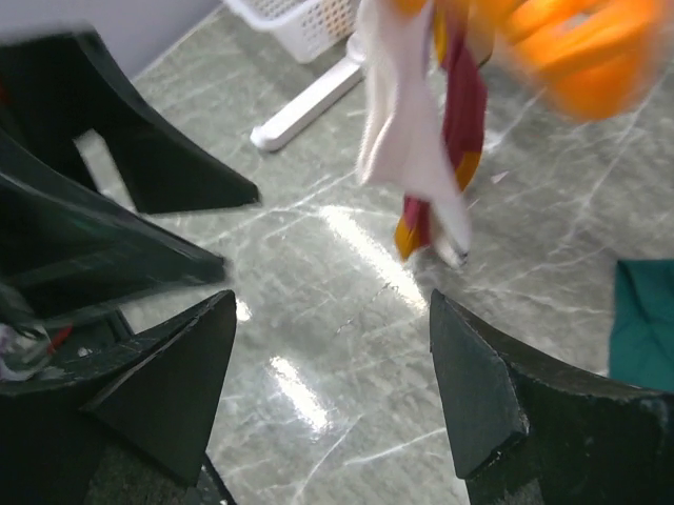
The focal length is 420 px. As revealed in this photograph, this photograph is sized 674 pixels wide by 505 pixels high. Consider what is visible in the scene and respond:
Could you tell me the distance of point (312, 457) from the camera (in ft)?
1.28

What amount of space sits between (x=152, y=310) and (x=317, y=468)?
261 mm

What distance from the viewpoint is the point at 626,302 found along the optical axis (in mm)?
369

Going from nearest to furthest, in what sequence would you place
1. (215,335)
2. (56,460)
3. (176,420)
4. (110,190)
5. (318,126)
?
(56,460) → (176,420) → (215,335) → (318,126) → (110,190)

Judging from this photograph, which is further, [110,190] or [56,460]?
[110,190]

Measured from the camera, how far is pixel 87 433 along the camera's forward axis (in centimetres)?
6.5

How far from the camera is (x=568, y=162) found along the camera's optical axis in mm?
430

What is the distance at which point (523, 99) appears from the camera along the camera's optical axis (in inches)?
18.37

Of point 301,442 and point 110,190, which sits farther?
point 110,190

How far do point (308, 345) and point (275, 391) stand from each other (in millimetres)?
56

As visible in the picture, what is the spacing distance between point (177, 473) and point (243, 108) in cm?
52.8

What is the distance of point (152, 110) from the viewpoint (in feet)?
0.72

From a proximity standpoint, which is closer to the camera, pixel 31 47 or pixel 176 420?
pixel 176 420

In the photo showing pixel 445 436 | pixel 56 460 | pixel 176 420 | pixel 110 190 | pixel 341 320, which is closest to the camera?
pixel 56 460

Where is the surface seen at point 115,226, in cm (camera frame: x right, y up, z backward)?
(-8.8, 0.9, -15.7)

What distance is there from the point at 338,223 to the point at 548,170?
0.23 metres

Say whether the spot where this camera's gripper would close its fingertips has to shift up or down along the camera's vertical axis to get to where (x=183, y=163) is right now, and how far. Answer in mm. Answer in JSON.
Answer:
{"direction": "up", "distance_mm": 66}

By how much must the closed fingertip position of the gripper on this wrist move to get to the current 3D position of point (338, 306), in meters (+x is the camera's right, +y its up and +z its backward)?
(-0.001, -0.041, -0.285)

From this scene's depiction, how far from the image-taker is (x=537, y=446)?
2.47 inches

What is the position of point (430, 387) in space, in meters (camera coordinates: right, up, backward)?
(0.080, -0.129, -0.388)

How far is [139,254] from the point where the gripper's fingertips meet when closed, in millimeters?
81

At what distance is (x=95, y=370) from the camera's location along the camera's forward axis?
76 millimetres

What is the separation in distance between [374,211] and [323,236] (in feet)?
0.20

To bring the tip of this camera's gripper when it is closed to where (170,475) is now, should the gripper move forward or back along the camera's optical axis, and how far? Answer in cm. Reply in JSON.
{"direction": "back", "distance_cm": 5.5}

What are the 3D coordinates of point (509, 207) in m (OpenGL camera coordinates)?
(0.171, 0.044, -0.429)

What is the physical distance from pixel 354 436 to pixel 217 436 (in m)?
0.14

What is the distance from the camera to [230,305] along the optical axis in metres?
0.14
